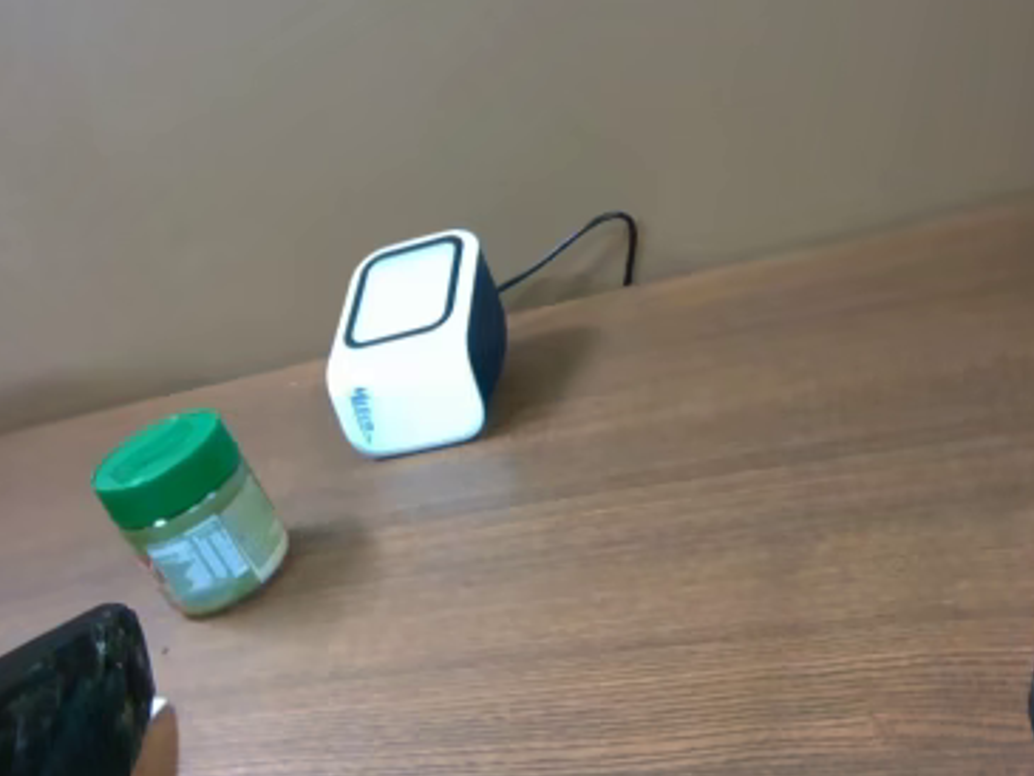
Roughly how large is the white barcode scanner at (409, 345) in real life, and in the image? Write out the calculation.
Actual span ≈ 10.7 cm
Opposite edges: (328, 362), (506, 326)
Span in pixels = √((506 − 328)² + (362 − 326)²) = 182 px
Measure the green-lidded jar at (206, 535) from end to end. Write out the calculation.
Actual span ≈ 9.6 cm
Opposite edges: (142, 431), (244, 595)
Span in pixels = √((244 − 142)² + (595 − 431)²) = 193 px
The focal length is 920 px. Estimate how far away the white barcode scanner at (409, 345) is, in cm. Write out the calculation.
Distance = focal length × actual span ÷ span in pixels = 920 × 10.7 ÷ 182 = 54.1 cm
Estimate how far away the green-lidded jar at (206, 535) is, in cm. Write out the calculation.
Distance = focal length × actual span ÷ span in pixels = 920 × 9.6 ÷ 193 = 45.8 cm
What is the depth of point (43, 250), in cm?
71.7
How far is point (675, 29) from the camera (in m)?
0.570
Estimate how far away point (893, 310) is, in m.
0.507
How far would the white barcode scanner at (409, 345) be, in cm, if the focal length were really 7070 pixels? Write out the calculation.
Distance = focal length × actual span ÷ span in pixels = 7070 × 10.7 ÷ 182 = 415.7 cm
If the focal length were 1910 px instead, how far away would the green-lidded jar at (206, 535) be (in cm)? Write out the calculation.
Distance = focal length × actual span ÷ span in pixels = 1910 × 9.6 ÷ 193 = 95.0 cm
